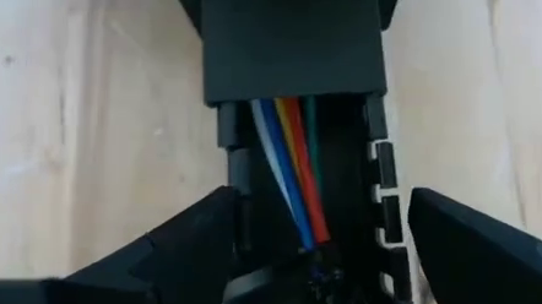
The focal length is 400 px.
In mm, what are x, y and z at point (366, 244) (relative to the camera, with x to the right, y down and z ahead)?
(30, 29, 125)

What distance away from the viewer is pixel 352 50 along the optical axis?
0.356 ft

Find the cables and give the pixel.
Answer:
[291, 172]

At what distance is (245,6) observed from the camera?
11.1 cm

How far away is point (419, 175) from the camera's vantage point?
15.8 centimetres

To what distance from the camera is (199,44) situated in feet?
0.525

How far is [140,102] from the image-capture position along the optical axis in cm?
15.6

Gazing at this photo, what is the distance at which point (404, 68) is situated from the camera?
0.163m

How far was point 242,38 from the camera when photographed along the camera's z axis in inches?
4.36

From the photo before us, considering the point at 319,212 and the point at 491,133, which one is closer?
the point at 319,212

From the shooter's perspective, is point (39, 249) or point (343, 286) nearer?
point (343, 286)

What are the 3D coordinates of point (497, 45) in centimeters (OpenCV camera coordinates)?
(9.7, -4.5, 16.5)

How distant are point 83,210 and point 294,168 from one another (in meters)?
0.084

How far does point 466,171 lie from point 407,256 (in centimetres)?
8.8

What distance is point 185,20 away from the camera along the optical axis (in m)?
0.161

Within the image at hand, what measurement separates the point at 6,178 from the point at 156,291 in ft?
0.431

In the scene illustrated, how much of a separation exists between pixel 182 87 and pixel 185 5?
0.141 ft

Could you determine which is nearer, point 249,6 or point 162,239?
point 162,239
